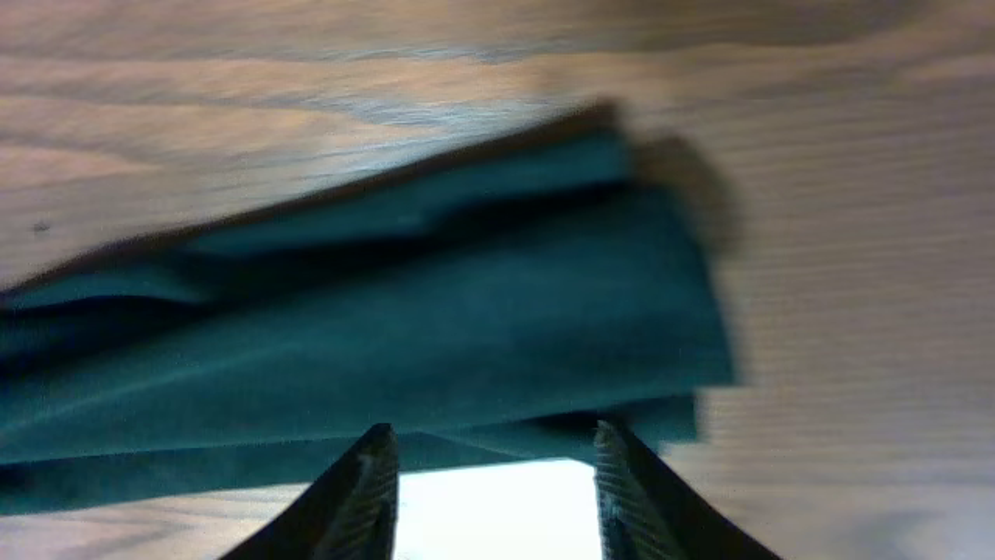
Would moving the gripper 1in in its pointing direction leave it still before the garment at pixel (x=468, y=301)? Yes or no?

Yes

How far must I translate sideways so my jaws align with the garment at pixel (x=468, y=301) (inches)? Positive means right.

-0.3

